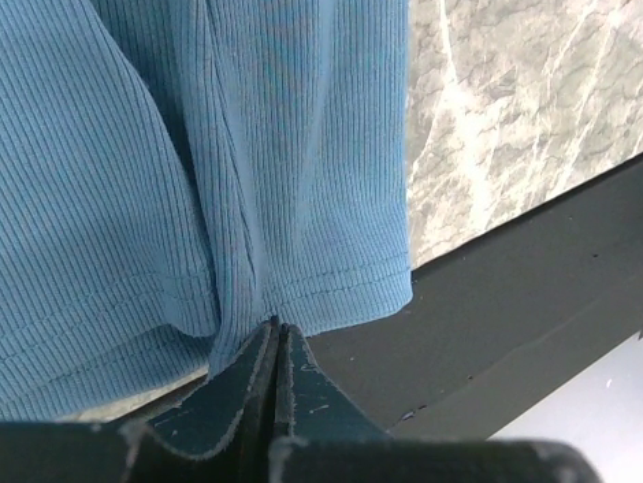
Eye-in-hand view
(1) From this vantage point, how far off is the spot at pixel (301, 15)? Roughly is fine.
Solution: approximately 5in
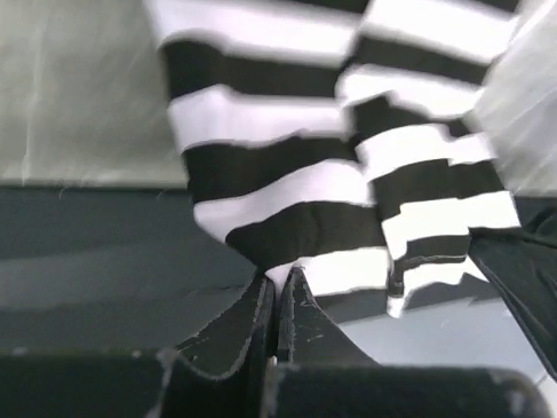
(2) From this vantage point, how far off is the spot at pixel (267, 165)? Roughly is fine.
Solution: approximately 8in
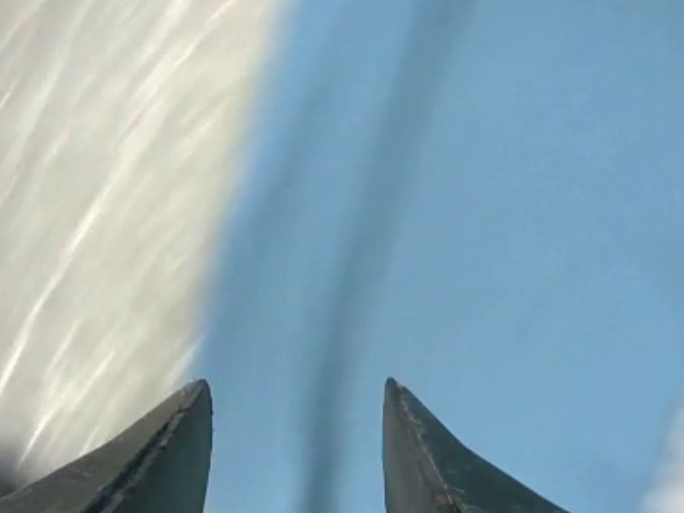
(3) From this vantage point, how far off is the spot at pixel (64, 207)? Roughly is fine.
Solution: approximately 19in
